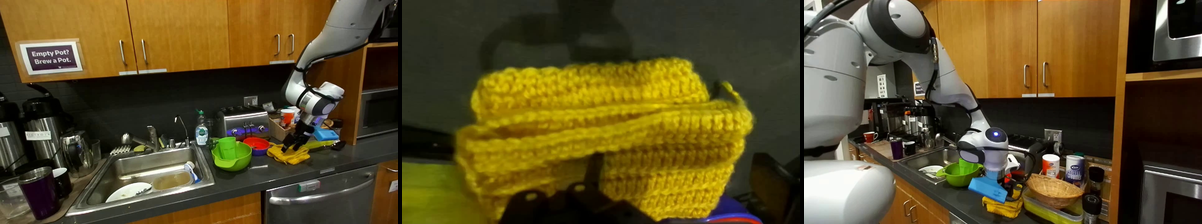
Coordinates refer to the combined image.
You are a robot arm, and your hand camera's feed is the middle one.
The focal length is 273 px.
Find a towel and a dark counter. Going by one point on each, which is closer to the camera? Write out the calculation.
Towel: at (598, 138), depth ≈ 13.9 cm
Dark counter: at (762, 37), depth ≈ 17.3 cm
Comparison: 13.9 < 17.3
Closer: towel
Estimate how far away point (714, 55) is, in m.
0.174
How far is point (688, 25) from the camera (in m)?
0.157
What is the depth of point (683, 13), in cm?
15.2
